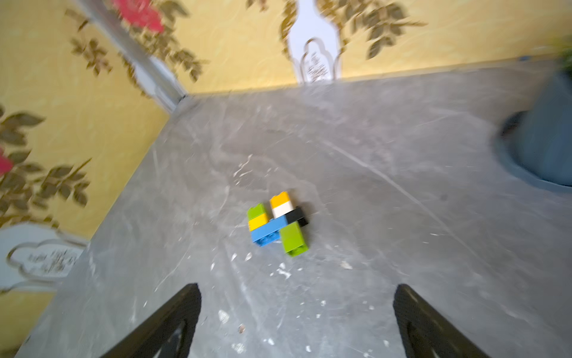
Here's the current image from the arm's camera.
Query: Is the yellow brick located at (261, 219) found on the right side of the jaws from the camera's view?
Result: No.
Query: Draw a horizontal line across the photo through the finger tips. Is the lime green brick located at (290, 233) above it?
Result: Yes.
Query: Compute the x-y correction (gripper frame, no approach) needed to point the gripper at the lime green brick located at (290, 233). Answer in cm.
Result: It's 0.6 cm to the left and 12.1 cm down.
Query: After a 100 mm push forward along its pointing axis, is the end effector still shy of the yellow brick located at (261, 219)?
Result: Yes.
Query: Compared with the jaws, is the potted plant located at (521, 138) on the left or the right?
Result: Right, no doubt.
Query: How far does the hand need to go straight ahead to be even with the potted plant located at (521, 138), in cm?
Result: That'd be 23.1 cm.
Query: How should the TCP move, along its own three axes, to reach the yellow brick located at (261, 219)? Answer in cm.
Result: In the end effector's own frame, reaching the yellow brick located at (261, 219) takes a move of 5.8 cm to the left, 12.2 cm down and 21.6 cm forward.
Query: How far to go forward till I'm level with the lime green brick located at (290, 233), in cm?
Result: Close to 18.3 cm.
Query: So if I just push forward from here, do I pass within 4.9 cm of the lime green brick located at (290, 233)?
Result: No.
